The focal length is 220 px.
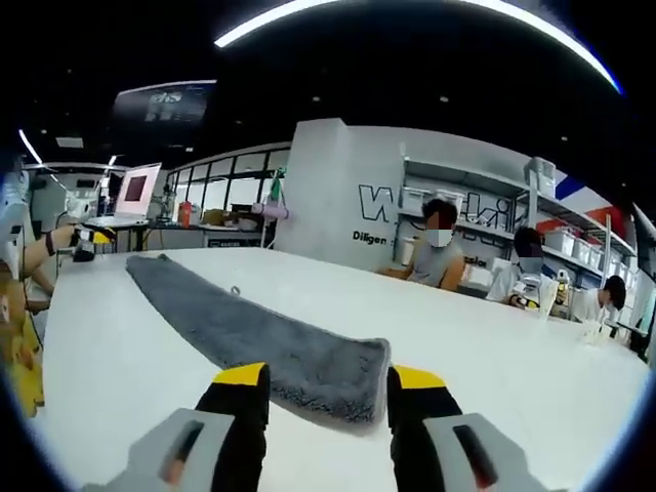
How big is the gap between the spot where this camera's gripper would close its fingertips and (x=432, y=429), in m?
0.09

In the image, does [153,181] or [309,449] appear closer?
[309,449]

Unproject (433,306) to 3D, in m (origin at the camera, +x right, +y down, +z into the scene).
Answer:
(0.323, 0.133, 0.605)

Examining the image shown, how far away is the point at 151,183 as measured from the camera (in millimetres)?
614

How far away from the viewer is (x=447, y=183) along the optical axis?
219.5 centimetres

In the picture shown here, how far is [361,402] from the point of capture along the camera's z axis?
0.17m

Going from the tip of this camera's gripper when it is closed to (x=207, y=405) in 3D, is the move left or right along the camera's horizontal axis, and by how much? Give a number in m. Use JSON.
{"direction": "left", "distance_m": 0.056}

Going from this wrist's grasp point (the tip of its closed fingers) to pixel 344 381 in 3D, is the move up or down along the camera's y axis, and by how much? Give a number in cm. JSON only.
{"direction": "down", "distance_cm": 7.8}

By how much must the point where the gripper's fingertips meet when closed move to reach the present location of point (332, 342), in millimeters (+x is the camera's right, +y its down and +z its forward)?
(-6, 63, 183)

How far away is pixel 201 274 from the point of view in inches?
22.11

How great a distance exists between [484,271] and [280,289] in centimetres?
203.3

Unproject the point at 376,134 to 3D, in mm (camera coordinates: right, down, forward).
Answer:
(661, -1787, 2541)

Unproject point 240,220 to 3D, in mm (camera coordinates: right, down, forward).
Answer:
(-1266, -620, 2867)

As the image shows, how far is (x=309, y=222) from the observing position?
292.2 centimetres

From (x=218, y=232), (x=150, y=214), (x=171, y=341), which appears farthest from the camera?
(x=150, y=214)

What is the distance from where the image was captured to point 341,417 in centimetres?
16.5

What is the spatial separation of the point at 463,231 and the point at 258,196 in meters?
3.49

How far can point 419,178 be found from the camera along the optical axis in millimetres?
2318

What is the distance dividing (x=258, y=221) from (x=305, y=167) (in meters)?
1.04

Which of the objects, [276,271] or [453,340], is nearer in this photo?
[453,340]

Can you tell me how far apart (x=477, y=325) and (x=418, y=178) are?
7.601 feet

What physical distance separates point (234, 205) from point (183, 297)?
13.064ft

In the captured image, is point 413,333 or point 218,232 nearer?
point 413,333

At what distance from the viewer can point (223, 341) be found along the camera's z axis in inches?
9.84

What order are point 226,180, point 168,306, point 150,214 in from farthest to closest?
1. point 226,180
2. point 150,214
3. point 168,306

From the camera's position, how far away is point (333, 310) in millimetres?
484

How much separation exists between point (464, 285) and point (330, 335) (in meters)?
1.96
